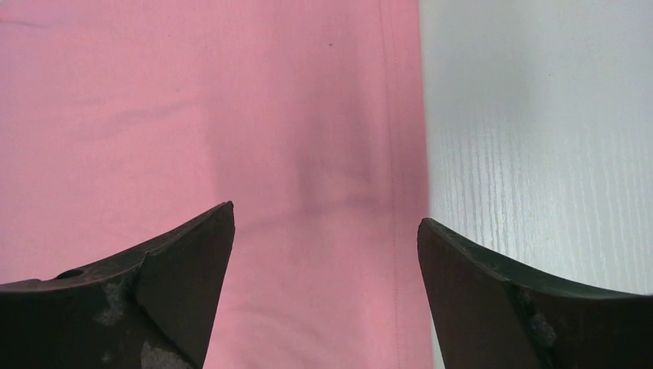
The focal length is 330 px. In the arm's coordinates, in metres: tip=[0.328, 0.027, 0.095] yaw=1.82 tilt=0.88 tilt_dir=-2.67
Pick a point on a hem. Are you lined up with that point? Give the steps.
Hem: at (404, 115)
Where the gripper would land if lowered straight down: (353, 206)
Gap right in the picture ≈ 0.033 m
Gap up in the picture ≈ 0.061 m
Picture right, in the arm's axes = (cos(yaw), sin(yaw)) = (cos(1.82), sin(1.82)) = (-0.247, 0.969)
Picture up, in the arm's axes = (-sin(yaw), cos(yaw)) = (-0.969, -0.247)
Move = gap right × picture right + gap up × picture up = 0.033 × (-0.247, 0.969) + 0.061 × (-0.969, -0.247) = (-0.067, 0.017) m
Goal = tip + move = (0.328, 0.027) + (-0.067, 0.017) = (0.261, 0.044) m
Length of the move = √((-0.067)² + 0.017²) = 0.069 m
Lined up (within 0.02 m)? 0.069 ≥ 0.02, so no
